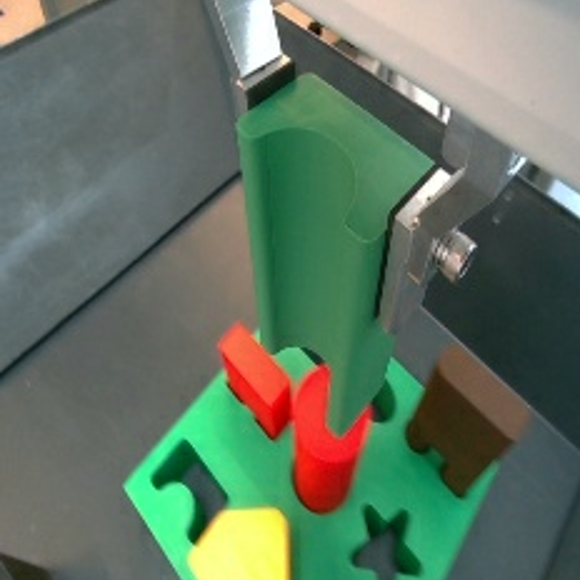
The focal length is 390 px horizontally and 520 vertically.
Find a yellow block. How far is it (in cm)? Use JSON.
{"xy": [241, 561], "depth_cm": 25.8}
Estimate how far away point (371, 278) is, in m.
0.119
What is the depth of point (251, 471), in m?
0.333
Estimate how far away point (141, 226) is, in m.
0.484
